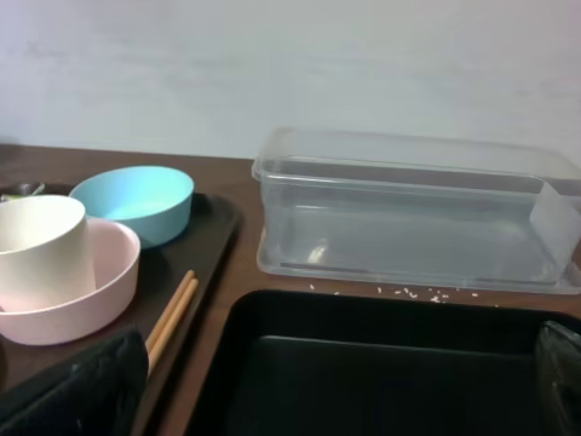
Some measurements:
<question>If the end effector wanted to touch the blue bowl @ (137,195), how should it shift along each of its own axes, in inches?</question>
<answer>left by 8.9 inches, down by 3.7 inches, forward by 13.6 inches</answer>
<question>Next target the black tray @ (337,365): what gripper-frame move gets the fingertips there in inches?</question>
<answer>right by 0.1 inches, down by 6.0 inches, forward by 5.8 inches</answer>
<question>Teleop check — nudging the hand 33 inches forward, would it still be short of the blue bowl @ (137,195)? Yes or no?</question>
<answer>no</answer>
